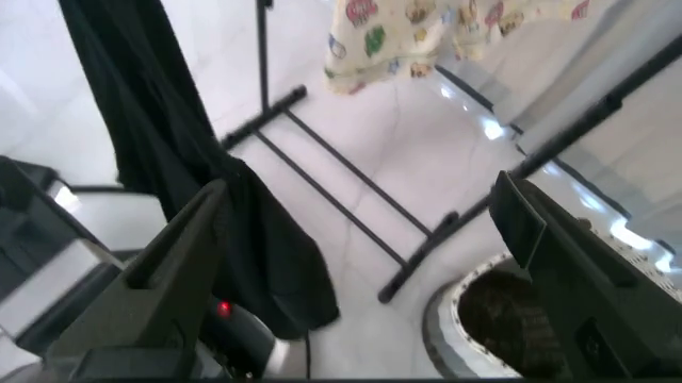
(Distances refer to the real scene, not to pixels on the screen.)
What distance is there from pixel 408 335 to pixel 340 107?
2.736 feet

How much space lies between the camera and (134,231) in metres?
0.99

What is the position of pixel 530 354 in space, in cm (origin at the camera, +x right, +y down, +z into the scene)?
(54.7, 46.8, 97.8)

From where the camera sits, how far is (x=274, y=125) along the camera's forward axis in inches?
48.79

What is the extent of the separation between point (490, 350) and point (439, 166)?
0.63 m

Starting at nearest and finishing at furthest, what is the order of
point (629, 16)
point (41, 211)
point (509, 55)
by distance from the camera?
point (41, 211) < point (629, 16) < point (509, 55)

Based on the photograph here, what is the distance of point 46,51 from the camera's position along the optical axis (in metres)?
1.20

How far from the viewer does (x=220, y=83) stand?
127.8 cm

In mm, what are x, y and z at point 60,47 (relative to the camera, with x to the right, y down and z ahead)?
(-997, -517, 1219)

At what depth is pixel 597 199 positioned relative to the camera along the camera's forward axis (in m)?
1.33

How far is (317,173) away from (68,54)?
983 millimetres

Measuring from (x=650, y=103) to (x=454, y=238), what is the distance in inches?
28.20

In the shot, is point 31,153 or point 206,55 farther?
point 206,55

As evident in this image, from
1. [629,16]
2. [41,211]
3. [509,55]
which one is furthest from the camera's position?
[509,55]

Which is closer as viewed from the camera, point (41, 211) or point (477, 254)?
point (41, 211)

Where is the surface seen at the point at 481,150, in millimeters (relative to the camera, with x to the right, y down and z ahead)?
(559, -162, 1355)

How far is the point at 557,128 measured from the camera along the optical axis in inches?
48.22

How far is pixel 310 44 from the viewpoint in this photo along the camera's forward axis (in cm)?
145.0

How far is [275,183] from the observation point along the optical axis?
1140 millimetres

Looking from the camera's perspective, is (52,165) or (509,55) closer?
(52,165)

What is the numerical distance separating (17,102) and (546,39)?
177.1cm

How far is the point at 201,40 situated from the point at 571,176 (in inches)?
61.22

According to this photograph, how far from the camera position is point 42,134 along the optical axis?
106.8cm
